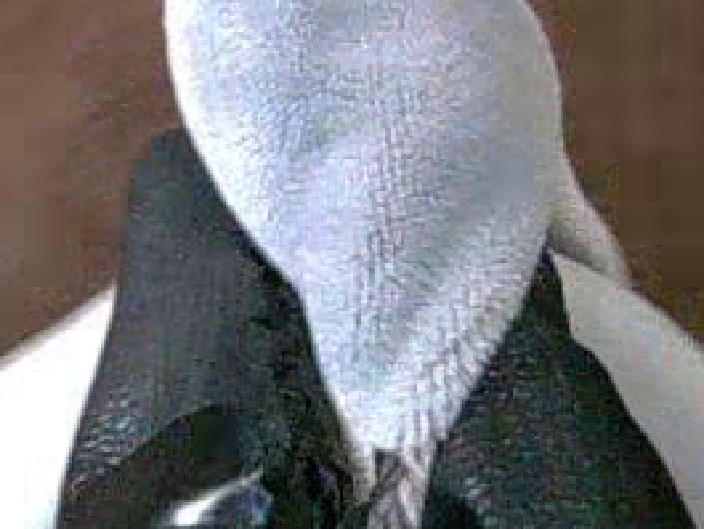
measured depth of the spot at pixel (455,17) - 69mm.
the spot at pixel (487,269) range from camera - 68mm.
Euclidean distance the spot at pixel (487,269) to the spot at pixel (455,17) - 16mm.
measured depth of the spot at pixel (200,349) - 64mm.
